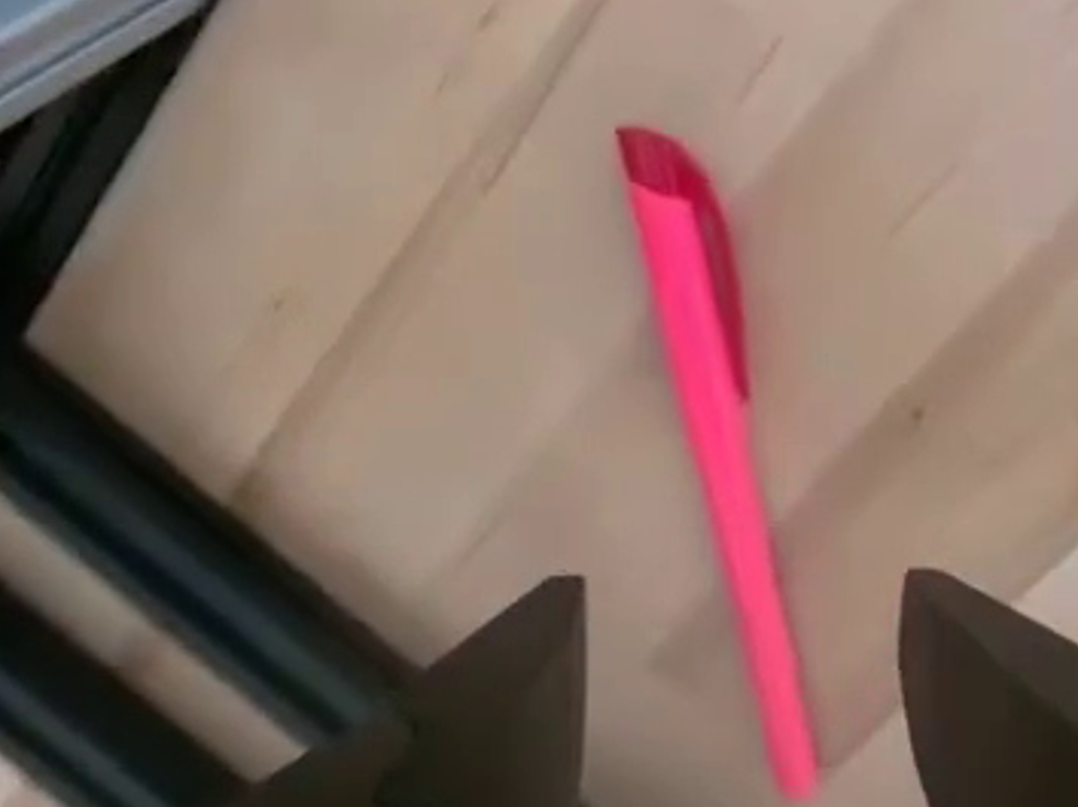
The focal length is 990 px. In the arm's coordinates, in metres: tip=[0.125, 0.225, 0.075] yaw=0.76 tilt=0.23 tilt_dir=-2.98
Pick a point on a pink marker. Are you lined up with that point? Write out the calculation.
Pink marker: at (714, 440)
Spot straight below the gripper: (794, 442)
Gap right in the picture ≈ -0.015 m
Gap up in the picture ≈ 0.002 m
Picture right, in the arm's axes = (cos(yaw), sin(yaw)) = (cos(0.76), sin(0.76)) = (0.725, 0.689)
Picture up, in the arm's axes = (-sin(yaw), cos(yaw)) = (-0.689, 0.725)
Move = gap right × picture right + gap up × picture up = -0.015 × (0.725, 0.689) + 0.002 × (-0.689, 0.725) = (-0.012, -0.009) m
Target = tip + move = (0.125, 0.225) + (-0.012, -0.009) = (0.113, 0.216) m
Length of the move = √((-0.012)² + (-0.009)²) = 0.015 m
Lined up (within 0.02 m)? 0.015 < 0.02, so yes
